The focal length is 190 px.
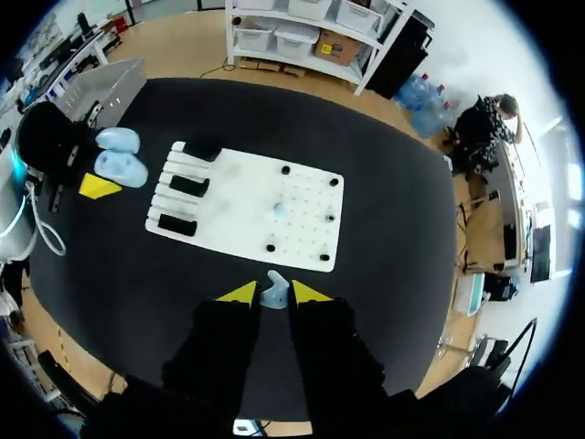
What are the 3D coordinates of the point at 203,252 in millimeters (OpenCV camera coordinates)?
(-112, 57, 260)

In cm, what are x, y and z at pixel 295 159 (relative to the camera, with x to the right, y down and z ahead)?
(2.4, -8.9, 31.2)

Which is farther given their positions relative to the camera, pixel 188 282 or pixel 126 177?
pixel 188 282

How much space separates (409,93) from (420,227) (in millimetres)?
1706

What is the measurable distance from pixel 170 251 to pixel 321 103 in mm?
390

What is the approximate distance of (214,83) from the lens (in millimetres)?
330

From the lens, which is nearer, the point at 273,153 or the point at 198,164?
the point at 198,164

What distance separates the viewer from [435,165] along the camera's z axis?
0.370 metres

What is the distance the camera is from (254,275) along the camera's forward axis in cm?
26.4

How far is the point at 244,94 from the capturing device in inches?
13.02

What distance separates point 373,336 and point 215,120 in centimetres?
48.2

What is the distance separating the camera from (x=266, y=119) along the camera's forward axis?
0.323 metres

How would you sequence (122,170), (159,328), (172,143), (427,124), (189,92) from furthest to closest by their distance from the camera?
(427,124) > (189,92) > (172,143) > (159,328) > (122,170)

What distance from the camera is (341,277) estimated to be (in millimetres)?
280

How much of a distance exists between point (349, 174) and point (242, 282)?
249mm

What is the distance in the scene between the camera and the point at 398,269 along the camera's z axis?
0.970 ft

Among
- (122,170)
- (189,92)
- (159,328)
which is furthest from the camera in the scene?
(189,92)

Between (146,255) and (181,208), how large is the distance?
98 mm

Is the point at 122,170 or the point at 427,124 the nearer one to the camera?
the point at 122,170

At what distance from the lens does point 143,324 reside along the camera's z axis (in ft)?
0.718

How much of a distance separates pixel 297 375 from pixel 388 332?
18.0 centimetres

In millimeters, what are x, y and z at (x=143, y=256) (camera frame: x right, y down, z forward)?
(-216, 68, 244)

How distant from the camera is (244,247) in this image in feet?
0.869
